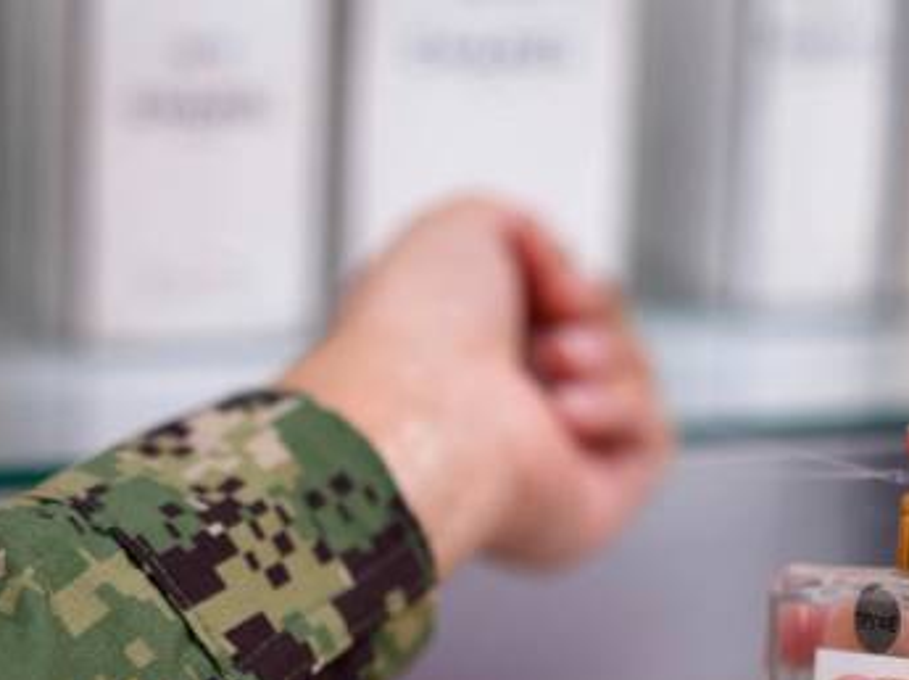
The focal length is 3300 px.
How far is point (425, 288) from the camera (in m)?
1.196
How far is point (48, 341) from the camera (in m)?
1.293
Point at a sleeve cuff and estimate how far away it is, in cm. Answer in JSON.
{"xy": [264, 536], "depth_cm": 94.8}
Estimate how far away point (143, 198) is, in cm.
126.3
